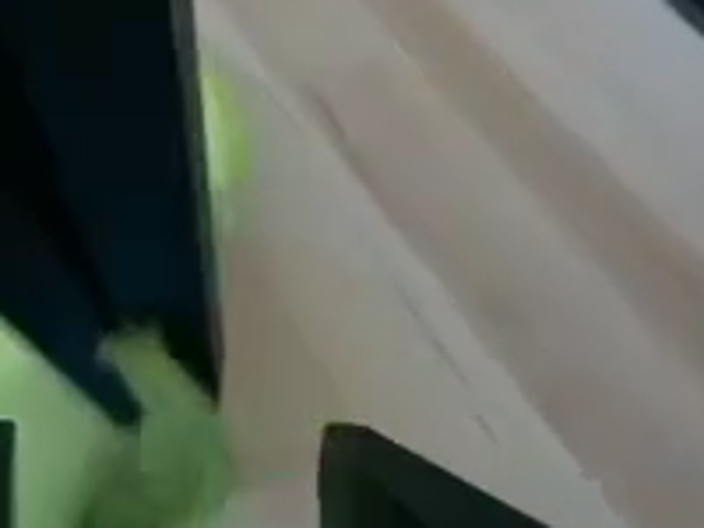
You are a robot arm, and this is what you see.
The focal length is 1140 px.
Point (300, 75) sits 36.2 cm from the camera.
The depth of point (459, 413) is 30.6 cm.
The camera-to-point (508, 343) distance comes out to 32.3 cm.
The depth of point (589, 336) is 33.0 cm.
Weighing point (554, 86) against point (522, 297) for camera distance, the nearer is point (522, 297).
